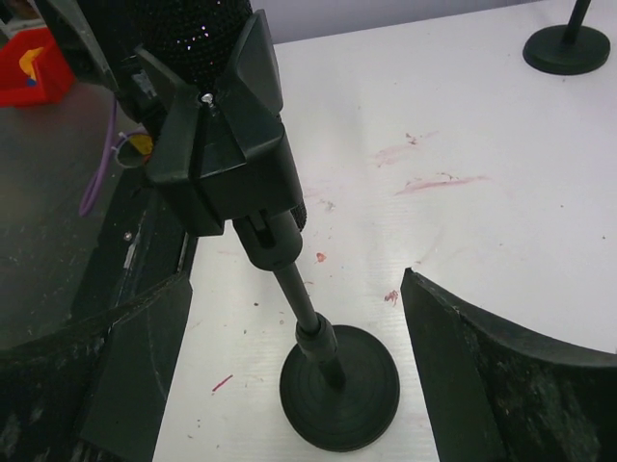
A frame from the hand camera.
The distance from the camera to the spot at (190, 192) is 94 millimeters.
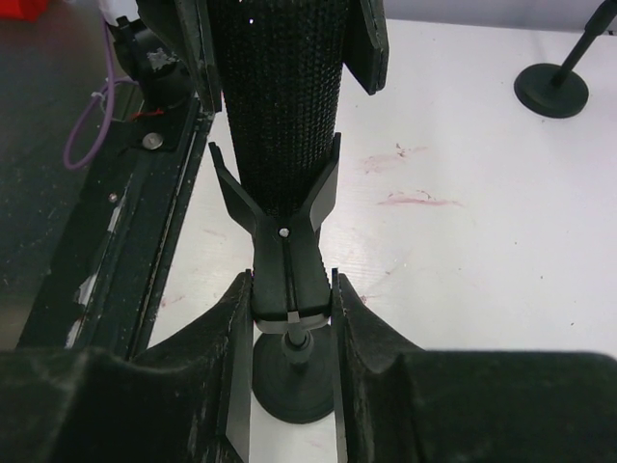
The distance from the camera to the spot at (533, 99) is 576 millimeters.
